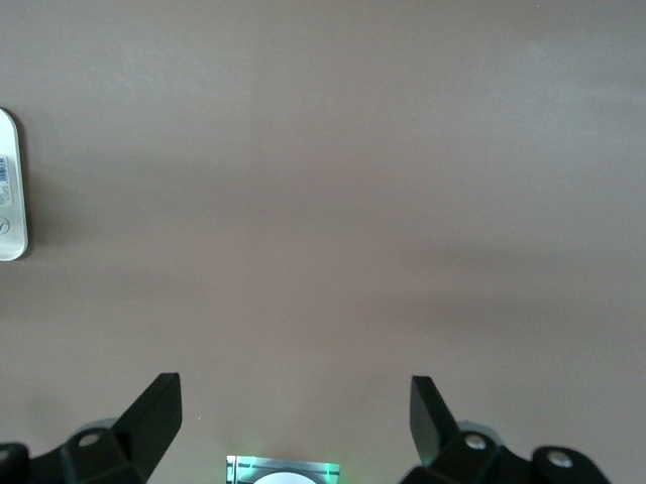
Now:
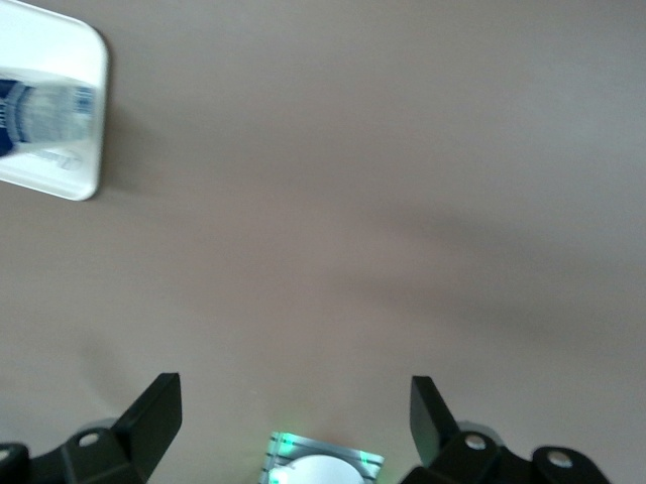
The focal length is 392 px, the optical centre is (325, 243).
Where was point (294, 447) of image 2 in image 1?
[254, 470]
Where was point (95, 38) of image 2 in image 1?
[2, 115]
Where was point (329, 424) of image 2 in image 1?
[284, 439]
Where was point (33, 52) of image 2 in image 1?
out of view
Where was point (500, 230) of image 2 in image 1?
[392, 222]
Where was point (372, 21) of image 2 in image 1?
[233, 62]
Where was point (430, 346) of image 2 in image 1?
[359, 343]
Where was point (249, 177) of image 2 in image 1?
[159, 214]
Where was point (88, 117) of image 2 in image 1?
[5, 183]
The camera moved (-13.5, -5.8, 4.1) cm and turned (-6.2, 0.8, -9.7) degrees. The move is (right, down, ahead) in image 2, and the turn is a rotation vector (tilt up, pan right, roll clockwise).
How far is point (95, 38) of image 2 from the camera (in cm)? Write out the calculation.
Same point in image 1: (2, 115)
Lens distortion: small
Without the rotation = (2, 115) rotated by (6.2, -0.8, 9.7) degrees = (7, 7)
Disparity in x = 7 - 95 = -88 px
Pixels from centre = 7 - 325 = -318 px
Depth = (focal length · move right - pixels from centre · move ahead) / disparity = (392 · (-13.5) - (-318) · 4.1) / (-88) = (-5292 - (-1303.8)) / (-88) = -3988.2 / (-88) = 45.3 cm
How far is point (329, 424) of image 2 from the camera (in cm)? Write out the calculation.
Same point in image 1: (284, 439)
Lens distortion: small
Without the rotation = (284, 439) rotated by (6.2, -0.8, 9.7) degrees = (253, 379)
Disparity in x = 253 - 329 = -76 px
Pixels from centre = 253 - 325 = -72 px
Depth = (focal length · move right - pixels from centre · move ahead) / disparity = (392 · (-13.5) - (-72) · 4.1) / (-76) = (-5292 - (-295.2)) / (-76) = -4996.8 / (-76) = 65.7 cm
